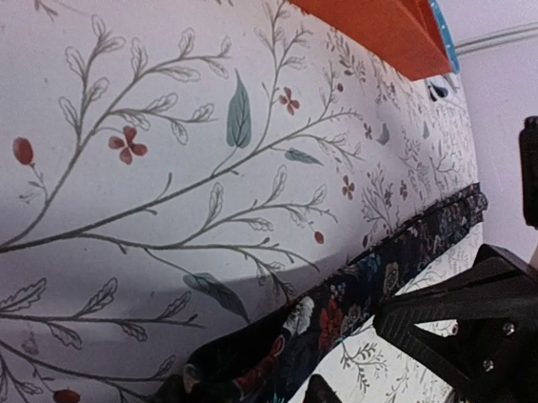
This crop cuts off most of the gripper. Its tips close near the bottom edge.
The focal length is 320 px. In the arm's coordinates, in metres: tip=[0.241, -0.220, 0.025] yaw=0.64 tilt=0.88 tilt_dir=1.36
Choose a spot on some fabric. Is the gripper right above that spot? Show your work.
Fabric: pixel (93, 266)
Going straight down, the gripper lands at: (245, 388)
Error right in the image ≈ -0.039 m
Error up in the image ≈ 0.039 m
Image right, in the arm's axes = (cos(yaw), sin(yaw)) = (cos(0.64), sin(0.64)) = (0.802, 0.597)
Image up, in the arm's axes = (-sin(yaw), cos(yaw)) = (-0.597, 0.802)
Move = error right × image right + error up × image up = -0.039 × (0.802, 0.597) + 0.039 × (-0.597, 0.802) = (-0.055, 0.008) m
New position = tip + move = (0.241, -0.220) + (-0.055, 0.008) = (0.186, -0.212) m
Distance to move = √((-0.055)² + 0.008²) = 0.056 m
Lined up (within 0.02 m)? 0.056 ≥ 0.02, so no
